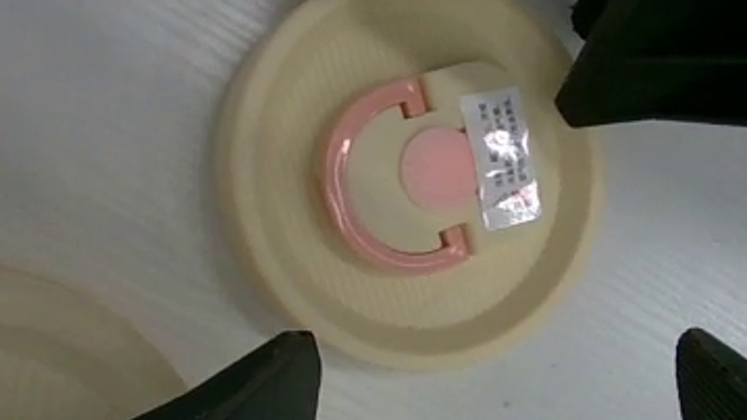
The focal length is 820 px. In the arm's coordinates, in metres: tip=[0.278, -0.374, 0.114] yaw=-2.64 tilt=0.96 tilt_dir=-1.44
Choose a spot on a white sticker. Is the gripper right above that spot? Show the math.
White sticker: at (496, 115)
Spot straight below the gripper: (355, 317)
Offset right in the image: about 0.042 m
Offset up in the image: about 0.058 m
Image right, in the arm's axes = (cos(yaw), sin(yaw)) = (cos(-2.64), sin(-2.64)) = (-0.877, -0.481)
Image up, in the arm's axes = (-sin(yaw), cos(yaw)) = (0.481, -0.877)
Move = offset right * image right + offset up * image up = 0.042 * (-0.877, -0.481) + 0.058 * (0.481, -0.877) = (-0.009, -0.071) m
New position = tip + move = (0.278, -0.374) + (-0.009, -0.071) = (0.269, -0.445) m
Length of the move = sqrt((-0.009)^2 + (-0.071)^2) = 0.072 m
Lined up (within 0.02 m)? 0.072 >= 0.02, so no
